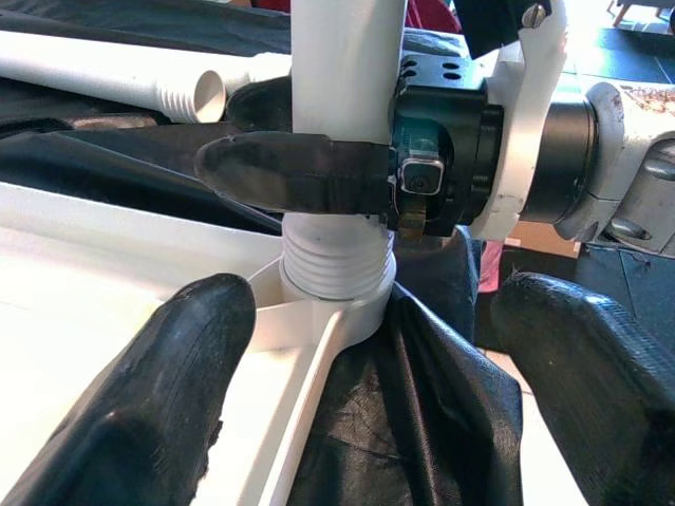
Q1. Point (206, 405) is how far from the camera?
A1. 2.8 inches

Q2. Calculate the distance from point (611, 487) to point (52, 166).
A2. 13.0 inches

Q3. How do point (170, 267) and point (306, 450) compare, which is closer to the camera?
A3. Point (306, 450)

Q4. Tell me how far into the scene point (325, 243) sits, measured from the camera.
A4. 6.5 inches

